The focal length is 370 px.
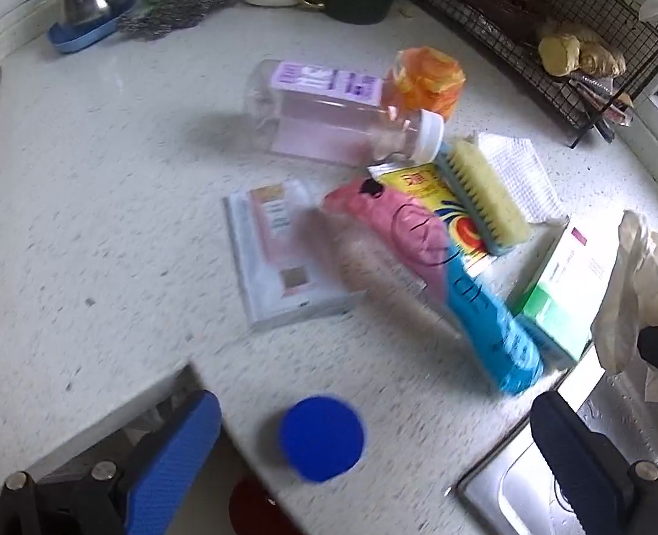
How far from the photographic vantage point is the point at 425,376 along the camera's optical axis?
8.16 inches

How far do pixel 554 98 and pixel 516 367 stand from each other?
0.288 metres

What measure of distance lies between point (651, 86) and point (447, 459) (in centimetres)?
47.7

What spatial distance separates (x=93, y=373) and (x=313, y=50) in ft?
1.081

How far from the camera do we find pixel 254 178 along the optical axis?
24.8 centimetres

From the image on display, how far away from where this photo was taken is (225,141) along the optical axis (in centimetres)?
25.9

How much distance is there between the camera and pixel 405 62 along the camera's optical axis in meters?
0.244

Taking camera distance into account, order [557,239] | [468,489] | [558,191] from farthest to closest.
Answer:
[558,191] → [557,239] → [468,489]

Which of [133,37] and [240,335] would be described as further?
[133,37]

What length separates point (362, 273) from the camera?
22.8cm

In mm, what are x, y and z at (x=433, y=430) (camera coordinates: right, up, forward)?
(60, -95, 195)

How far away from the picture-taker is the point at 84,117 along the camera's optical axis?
0.259 metres

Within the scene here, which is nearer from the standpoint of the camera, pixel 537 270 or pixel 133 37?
pixel 537 270

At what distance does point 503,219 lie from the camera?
22.7 centimetres

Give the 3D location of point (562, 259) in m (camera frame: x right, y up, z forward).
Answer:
(0.164, 0.007, 0.224)

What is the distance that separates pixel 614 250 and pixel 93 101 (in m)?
0.505

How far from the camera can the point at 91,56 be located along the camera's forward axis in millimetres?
294
